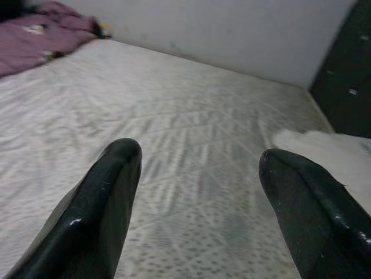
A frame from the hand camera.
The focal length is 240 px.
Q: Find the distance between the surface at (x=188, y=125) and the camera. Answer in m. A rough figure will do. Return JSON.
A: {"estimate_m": 0.82}
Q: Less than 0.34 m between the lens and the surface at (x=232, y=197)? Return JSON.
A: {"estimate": false}
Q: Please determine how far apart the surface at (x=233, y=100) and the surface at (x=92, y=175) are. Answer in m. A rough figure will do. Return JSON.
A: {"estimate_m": 1.04}
